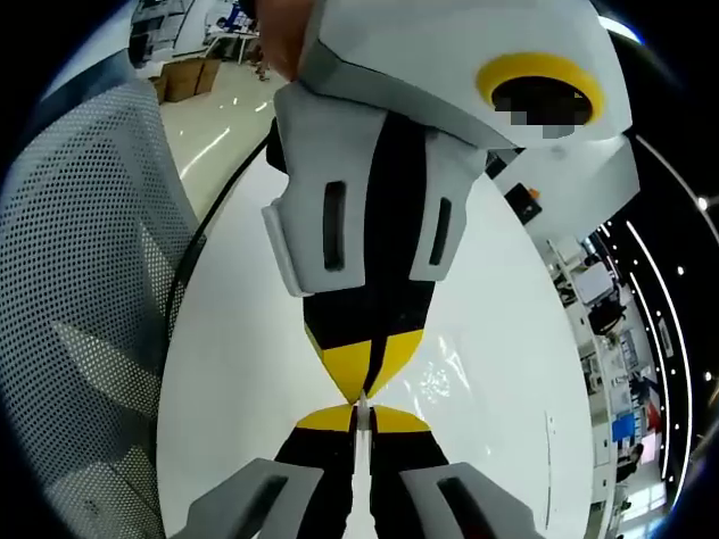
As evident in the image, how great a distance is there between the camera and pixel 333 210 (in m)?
0.075

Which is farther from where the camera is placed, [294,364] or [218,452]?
[294,364]

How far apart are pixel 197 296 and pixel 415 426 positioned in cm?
17.9

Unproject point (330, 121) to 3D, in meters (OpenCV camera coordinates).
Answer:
(-0.008, -0.041, 0.056)

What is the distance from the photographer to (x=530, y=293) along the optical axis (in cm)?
58.8

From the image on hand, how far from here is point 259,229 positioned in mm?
230

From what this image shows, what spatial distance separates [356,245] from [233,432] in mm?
153

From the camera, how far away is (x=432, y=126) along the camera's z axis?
0.225 feet

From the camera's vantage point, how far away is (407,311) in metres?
0.099

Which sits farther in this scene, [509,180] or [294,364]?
[509,180]

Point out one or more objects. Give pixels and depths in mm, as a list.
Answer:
- bag [446,379]: 245 mm

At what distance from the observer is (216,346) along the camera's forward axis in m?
0.150

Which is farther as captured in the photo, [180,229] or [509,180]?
[509,180]

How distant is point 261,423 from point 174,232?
179 millimetres

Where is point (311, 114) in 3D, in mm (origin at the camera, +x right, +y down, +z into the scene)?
(-13, -42, 54)

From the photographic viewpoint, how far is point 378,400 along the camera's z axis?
0.191 m

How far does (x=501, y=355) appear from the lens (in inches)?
13.03

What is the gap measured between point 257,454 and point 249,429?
2.0 cm
